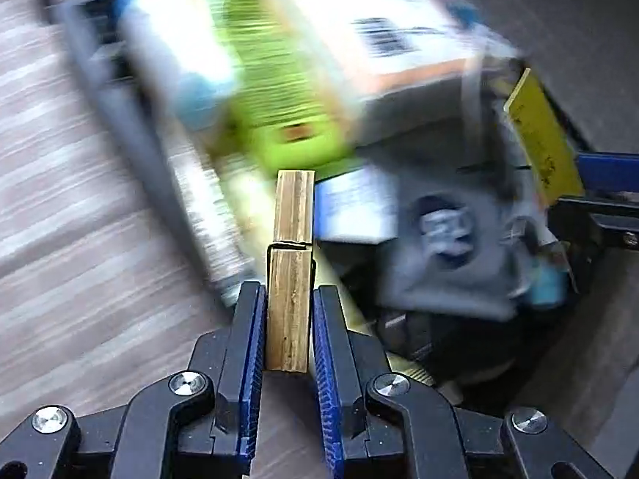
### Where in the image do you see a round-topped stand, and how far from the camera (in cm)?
Can't see any round-topped stand.

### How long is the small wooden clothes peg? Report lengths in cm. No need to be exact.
6 cm.

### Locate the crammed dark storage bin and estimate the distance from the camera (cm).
(x=109, y=88), 24 cm

